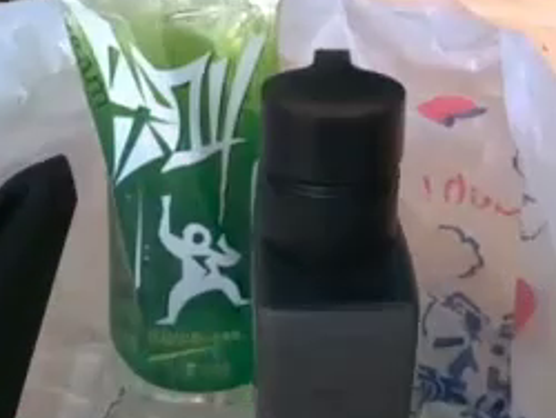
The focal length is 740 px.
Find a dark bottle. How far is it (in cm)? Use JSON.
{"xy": [334, 272], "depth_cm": 16.1}
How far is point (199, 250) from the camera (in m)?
0.238
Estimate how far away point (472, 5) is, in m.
0.514
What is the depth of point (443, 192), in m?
0.359
